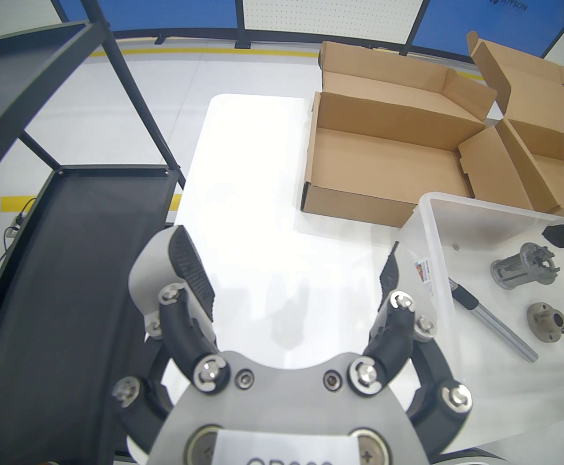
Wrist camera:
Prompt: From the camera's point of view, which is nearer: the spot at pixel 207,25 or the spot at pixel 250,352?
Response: The spot at pixel 250,352.

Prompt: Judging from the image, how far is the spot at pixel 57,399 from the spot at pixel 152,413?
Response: 0.458 m.

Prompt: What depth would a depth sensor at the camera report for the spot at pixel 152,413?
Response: 0.066 m.

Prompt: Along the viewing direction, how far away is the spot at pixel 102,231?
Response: 0.529 m.

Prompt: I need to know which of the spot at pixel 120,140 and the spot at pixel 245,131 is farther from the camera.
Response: The spot at pixel 120,140.

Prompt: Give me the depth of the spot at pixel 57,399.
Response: 0.308 m.

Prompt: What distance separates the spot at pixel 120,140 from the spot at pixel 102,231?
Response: 1.145 m.

